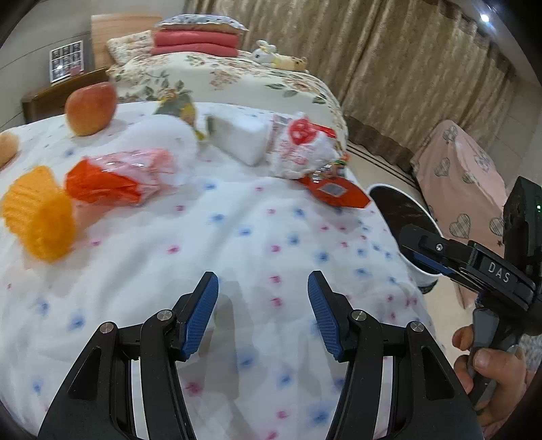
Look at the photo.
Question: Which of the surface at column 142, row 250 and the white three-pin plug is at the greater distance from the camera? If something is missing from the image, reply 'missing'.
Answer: missing

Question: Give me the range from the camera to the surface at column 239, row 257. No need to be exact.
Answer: about 15cm

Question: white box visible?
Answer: yes

